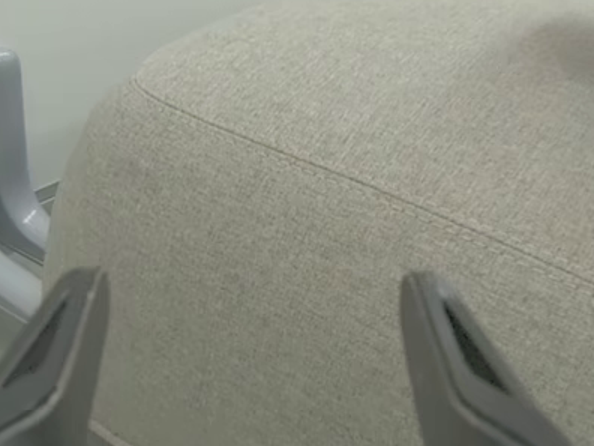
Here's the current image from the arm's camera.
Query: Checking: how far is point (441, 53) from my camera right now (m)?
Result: 0.421
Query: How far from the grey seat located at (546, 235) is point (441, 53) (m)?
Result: 0.146
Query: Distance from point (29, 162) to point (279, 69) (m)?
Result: 0.410
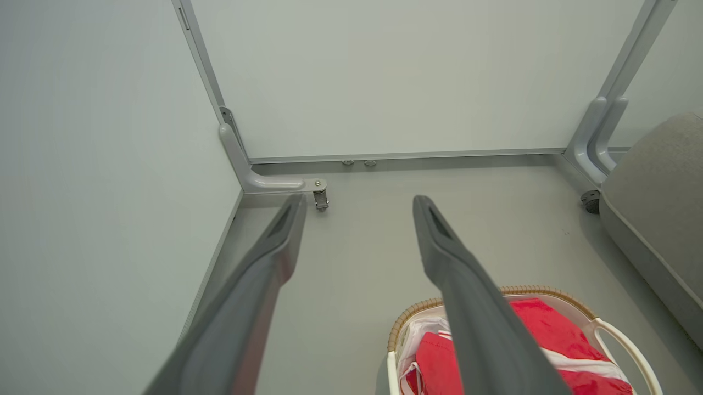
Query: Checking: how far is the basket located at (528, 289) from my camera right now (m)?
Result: 0.382
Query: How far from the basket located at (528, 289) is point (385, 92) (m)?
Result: 0.489
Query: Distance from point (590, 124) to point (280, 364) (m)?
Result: 0.931
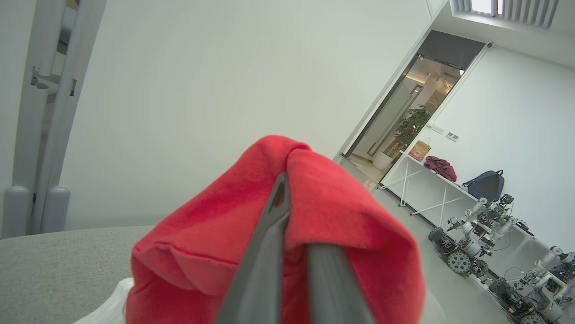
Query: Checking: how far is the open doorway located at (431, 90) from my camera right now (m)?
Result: 3.852
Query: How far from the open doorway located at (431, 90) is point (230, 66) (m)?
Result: 4.366
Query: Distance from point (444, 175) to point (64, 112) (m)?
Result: 3.746
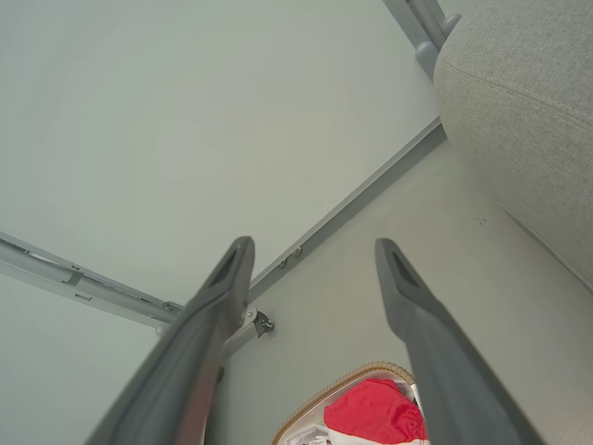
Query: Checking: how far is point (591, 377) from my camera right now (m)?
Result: 0.345
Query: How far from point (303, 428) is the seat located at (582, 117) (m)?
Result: 0.516
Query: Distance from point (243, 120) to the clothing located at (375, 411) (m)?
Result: 0.565
